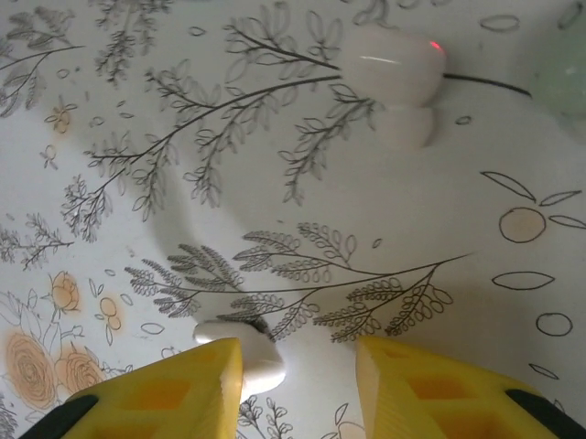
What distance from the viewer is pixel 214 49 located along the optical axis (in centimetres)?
10.0

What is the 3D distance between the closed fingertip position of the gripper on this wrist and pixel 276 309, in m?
0.017

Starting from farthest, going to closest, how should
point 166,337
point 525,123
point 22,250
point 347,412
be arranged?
point 22,250, point 166,337, point 347,412, point 525,123

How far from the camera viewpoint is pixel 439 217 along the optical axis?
83 mm

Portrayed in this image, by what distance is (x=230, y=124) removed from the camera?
10.2 cm

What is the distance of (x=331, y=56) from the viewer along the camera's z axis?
3.42 inches

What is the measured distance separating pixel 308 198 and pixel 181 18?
6.5 centimetres

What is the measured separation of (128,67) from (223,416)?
0.349ft

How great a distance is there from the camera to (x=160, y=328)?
0.128 meters

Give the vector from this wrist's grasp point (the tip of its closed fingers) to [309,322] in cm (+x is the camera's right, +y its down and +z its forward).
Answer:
(0.3, -0.6, 0.8)

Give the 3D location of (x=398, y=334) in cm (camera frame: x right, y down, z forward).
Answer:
(2.6, 3.0, 9.1)

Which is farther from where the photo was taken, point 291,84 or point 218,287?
point 218,287

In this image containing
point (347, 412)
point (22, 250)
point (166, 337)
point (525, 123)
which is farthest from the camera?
point (22, 250)

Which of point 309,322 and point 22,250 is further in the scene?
point 22,250

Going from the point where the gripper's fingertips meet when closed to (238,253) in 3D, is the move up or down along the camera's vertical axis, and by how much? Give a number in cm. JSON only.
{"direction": "up", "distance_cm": 2.5}

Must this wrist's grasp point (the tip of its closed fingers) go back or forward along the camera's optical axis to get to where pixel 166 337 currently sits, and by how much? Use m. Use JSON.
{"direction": "forward", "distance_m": 0.034}

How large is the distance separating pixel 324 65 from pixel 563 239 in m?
0.066

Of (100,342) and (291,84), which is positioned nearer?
(291,84)

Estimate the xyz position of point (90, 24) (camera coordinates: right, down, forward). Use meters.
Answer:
(-0.069, -0.065, 0.118)

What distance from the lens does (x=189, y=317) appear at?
0.397 ft

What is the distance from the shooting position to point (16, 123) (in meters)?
0.144

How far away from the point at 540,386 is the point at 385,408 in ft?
0.130

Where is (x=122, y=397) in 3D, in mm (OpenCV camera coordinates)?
(-31, 32, 63)

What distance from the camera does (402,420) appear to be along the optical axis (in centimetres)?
5.8

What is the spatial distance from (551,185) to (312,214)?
54mm

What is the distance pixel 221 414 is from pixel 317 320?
1.50 inches

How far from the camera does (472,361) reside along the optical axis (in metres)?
0.085
